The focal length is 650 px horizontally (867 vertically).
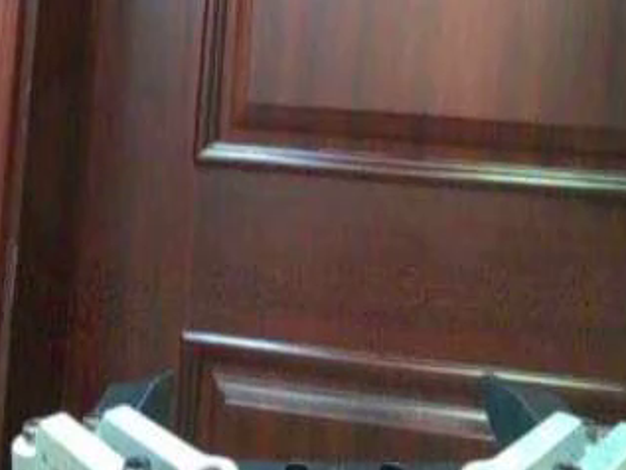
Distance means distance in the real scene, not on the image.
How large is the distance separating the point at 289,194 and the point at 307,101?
0.222 feet

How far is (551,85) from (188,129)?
33.6cm

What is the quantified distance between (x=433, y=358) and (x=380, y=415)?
6.1 centimetres

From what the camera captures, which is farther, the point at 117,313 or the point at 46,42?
the point at 117,313

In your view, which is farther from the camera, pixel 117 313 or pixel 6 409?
pixel 117 313

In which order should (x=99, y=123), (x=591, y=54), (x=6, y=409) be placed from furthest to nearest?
(x=99, y=123)
(x=591, y=54)
(x=6, y=409)

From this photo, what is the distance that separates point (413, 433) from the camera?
0.582 meters

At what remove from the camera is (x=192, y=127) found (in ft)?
2.005

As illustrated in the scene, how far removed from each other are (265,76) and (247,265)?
135 mm

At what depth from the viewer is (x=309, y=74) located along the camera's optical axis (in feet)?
1.975

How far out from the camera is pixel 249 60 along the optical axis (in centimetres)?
60.8

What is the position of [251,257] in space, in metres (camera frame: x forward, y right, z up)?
(0.603, -0.057, -0.015)

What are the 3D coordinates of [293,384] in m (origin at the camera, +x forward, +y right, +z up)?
(0.596, -0.018, -0.101)

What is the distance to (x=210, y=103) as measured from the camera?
610 mm

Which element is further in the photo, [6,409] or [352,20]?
[352,20]

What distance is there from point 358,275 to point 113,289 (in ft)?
0.764

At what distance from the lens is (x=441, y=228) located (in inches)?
22.96

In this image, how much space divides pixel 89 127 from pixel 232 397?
0.772 ft

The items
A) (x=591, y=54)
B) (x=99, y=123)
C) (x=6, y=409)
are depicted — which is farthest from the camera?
(x=99, y=123)

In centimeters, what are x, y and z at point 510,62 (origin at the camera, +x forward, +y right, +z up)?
(58.0, 17.9, 11.8)

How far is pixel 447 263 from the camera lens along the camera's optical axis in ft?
1.908

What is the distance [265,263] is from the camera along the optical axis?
1.972 ft

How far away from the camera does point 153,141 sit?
614mm
